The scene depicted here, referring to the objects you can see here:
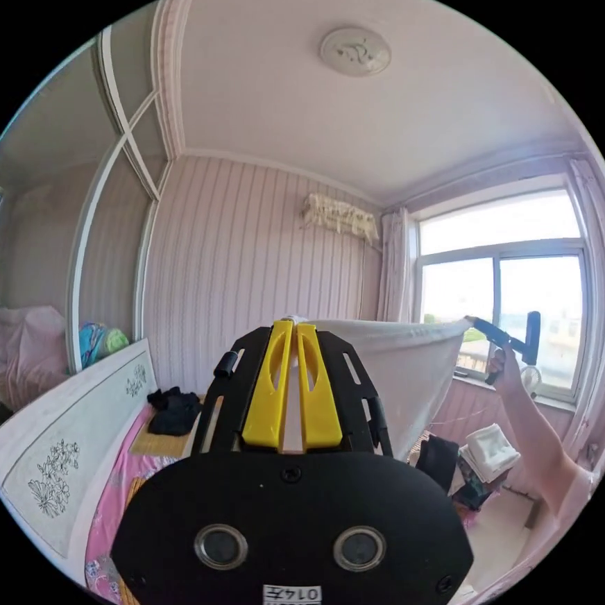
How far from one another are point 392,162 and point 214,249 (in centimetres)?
244.3

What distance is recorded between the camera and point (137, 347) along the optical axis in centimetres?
154.8

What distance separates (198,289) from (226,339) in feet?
2.183

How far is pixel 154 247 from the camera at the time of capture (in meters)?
1.809

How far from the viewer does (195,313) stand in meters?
2.024

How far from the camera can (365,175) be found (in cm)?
236.1

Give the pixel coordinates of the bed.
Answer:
[112,494]

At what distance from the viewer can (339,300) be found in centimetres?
271.6

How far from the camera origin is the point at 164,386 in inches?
73.83

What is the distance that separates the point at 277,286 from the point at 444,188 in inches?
105.76

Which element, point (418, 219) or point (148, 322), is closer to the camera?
point (148, 322)

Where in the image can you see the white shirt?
[407, 369]

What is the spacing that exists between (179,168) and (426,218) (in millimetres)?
3554

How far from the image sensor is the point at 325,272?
260.7cm

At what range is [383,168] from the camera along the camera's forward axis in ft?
6.994

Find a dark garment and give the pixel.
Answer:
(173, 409)

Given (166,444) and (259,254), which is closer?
(166,444)

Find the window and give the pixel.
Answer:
[504,286]

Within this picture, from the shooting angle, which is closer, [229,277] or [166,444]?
[166,444]

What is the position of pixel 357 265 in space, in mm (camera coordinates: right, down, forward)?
(813, -556, 2806)

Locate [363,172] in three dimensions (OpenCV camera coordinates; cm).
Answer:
(84.1, -180.7, 230.2)
